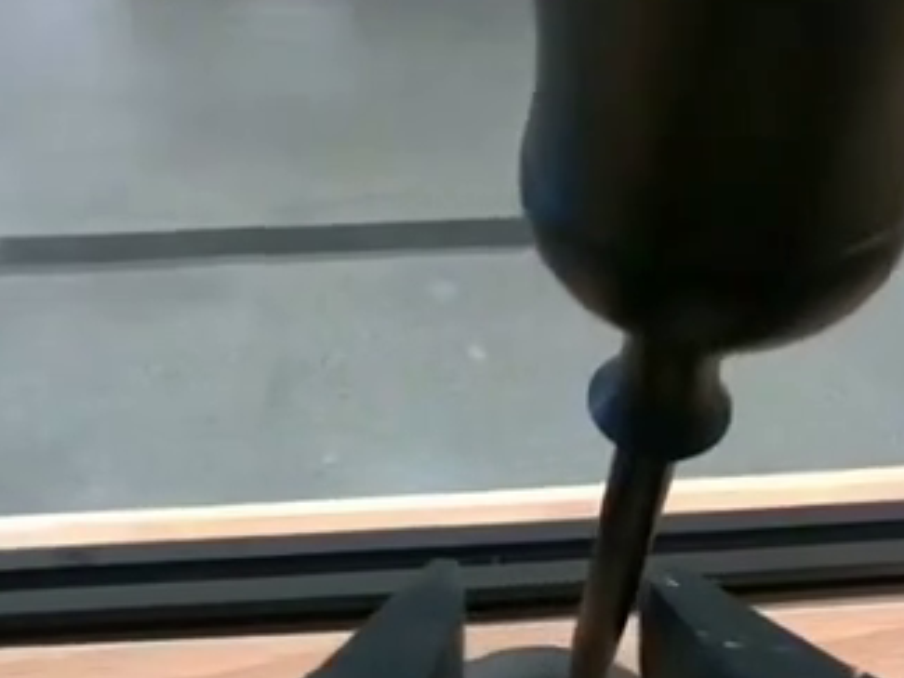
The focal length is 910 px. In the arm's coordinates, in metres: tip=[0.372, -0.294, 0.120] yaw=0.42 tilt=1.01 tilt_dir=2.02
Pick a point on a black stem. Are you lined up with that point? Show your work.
Black stem: at (604, 587)
Spot straight below the gripper: (568, 614)
Error right in the picture ≈ 0.003 m
Error up in the picture ≈ -0.003 m
Picture right, in the arm's axes = (cos(yaw), sin(yaw)) = (cos(0.42), sin(0.42)) = (0.913, 0.408)
Picture up, in the arm's axes = (-sin(yaw), cos(yaw)) = (-0.408, 0.913)
Move = error right × picture right + error up × picture up = 0.003 × (0.913, 0.408) + (-0.003) × (-0.408, 0.913) = (0.004, -0.002) m
New position = tip + move = (0.372, -0.294) + (0.004, -0.002) = (0.376, -0.296) m
Length of the move = √(0.004² + (-0.002)²) = 0.004 m
Lined up (within 0.02 m)? 0.004 < 0.02, so yes
